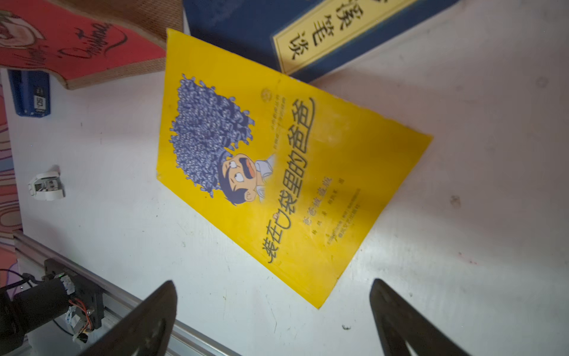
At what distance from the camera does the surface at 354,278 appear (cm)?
~16.2 cm
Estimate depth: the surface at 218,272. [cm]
~22.6 cm
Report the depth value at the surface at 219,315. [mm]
~233 mm
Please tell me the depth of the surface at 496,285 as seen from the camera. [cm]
~12.5 cm
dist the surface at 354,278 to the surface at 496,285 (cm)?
~8.4 cm
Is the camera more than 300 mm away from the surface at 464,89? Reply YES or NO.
NO
